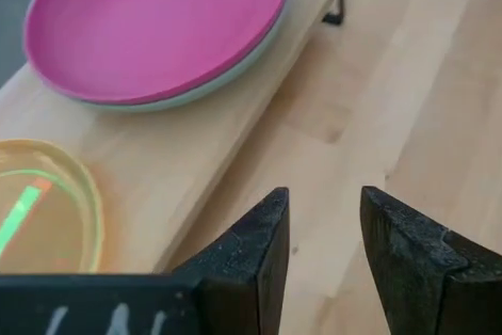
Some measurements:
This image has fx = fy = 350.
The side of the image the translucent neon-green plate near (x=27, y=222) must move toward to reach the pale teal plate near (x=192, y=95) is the right.
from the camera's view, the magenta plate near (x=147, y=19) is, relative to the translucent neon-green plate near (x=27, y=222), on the right.
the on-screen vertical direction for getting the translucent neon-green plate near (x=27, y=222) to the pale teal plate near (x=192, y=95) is up
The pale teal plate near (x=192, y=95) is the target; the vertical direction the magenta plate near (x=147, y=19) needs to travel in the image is down.
